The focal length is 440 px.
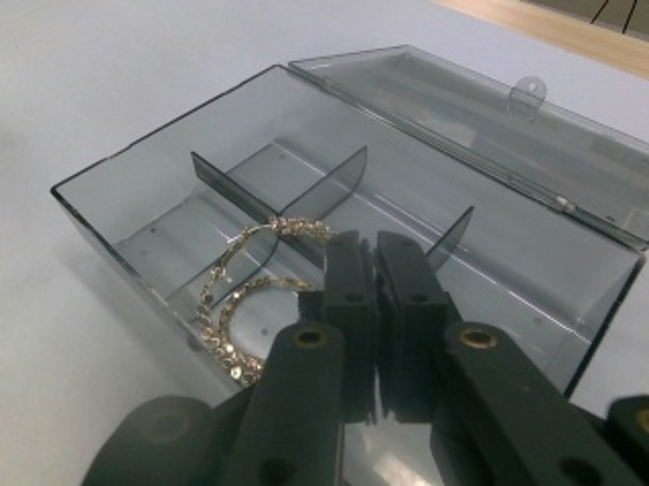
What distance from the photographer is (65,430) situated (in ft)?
0.515

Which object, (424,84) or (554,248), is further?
(424,84)

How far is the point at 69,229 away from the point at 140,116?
89mm

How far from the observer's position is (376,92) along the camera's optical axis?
28.0 cm

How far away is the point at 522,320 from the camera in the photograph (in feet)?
0.590

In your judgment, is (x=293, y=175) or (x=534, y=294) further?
(x=293, y=175)

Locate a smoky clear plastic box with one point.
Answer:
(104, 207)

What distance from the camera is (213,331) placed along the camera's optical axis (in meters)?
0.179

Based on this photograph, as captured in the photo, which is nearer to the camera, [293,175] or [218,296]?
[218,296]

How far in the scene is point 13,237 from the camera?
21.1 cm

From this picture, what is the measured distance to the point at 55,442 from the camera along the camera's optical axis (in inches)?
6.08

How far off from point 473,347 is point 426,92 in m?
0.244

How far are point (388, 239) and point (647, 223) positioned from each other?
18.1 centimetres

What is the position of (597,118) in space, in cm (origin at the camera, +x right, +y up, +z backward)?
(16.5, 7.6, -26.3)

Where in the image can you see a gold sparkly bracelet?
(236,294)

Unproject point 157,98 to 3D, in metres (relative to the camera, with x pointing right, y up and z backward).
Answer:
(-0.105, 0.091, -0.278)

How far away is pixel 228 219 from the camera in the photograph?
21.5cm

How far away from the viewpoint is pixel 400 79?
28.8 cm

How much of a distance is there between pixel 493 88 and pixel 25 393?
29.5 centimetres
